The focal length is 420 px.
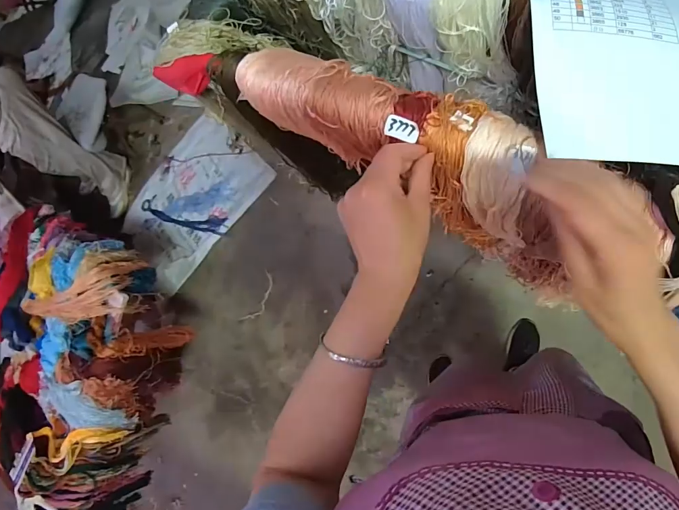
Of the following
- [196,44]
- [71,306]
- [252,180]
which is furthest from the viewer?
[252,180]

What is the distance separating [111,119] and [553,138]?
196.5 centimetres

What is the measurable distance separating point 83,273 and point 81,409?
1.193 ft

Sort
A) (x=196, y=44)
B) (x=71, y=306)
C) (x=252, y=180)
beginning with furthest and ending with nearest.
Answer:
(x=252, y=180)
(x=71, y=306)
(x=196, y=44)

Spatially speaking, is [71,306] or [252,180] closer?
[71,306]

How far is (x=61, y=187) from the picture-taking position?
6.186 feet

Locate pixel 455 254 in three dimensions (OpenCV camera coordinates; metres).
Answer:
(0.357, -0.004, 1.268)

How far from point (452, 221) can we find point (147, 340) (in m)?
0.981

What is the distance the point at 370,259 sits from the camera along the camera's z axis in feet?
1.140

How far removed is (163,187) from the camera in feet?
5.471

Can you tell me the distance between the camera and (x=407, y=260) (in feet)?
1.145

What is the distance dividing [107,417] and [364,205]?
103.1 cm

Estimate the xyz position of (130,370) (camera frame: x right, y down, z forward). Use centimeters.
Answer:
(-60.4, 30.4, 104.7)

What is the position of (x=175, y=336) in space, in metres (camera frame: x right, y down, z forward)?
(-0.511, 0.235, 1.204)

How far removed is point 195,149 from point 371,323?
152.5 cm

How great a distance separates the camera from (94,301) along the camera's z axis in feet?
3.268

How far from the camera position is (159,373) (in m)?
1.162

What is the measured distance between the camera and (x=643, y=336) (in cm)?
23.5

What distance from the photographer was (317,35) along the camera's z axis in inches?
20.98

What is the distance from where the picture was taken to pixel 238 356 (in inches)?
60.06

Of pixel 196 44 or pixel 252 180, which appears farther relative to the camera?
pixel 252 180

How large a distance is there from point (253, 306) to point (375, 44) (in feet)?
3.617
